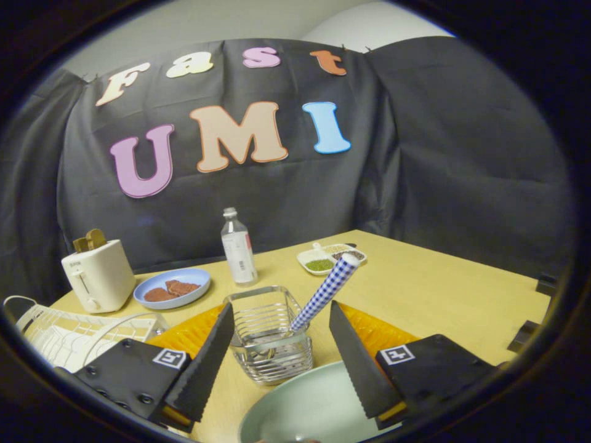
Q1. Need to know if pixel (441,309) is further from the camera than pixel (371,162).
A1. nope

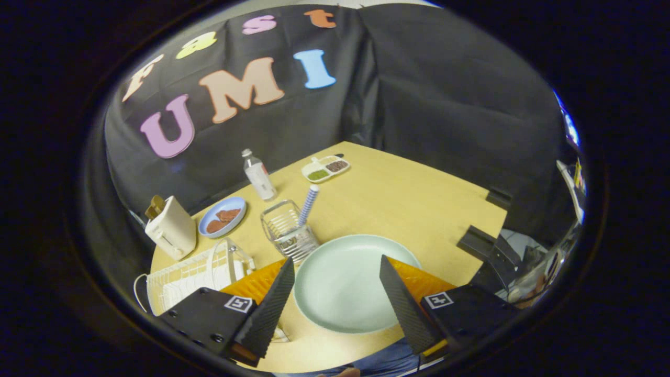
Q2. Need to know if pixel (281,177) is further from the camera than pixel (237,210).
A2. yep

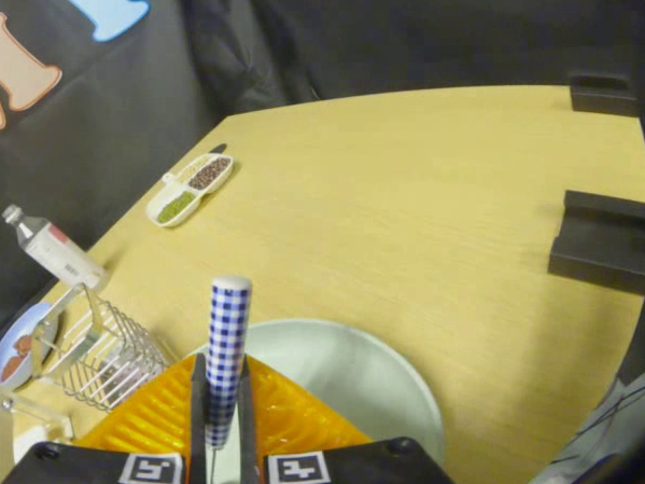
Q3. Need to know if pixel (308,420) is further from the camera than pixel (170,144).
A3. nope

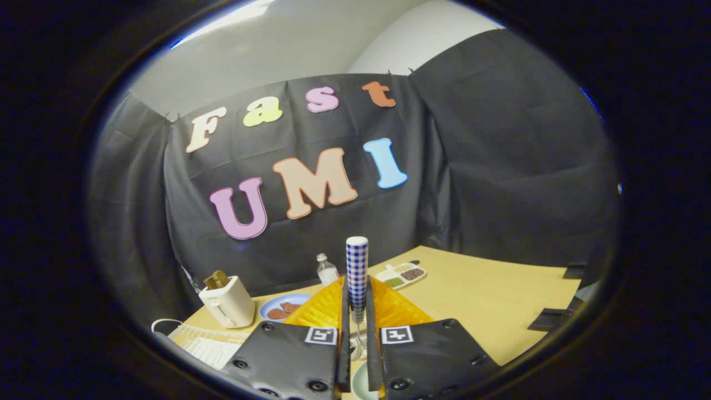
Q4. Need to know if pixel (426,107) is further from the camera than pixel (226,125).
A4. yep

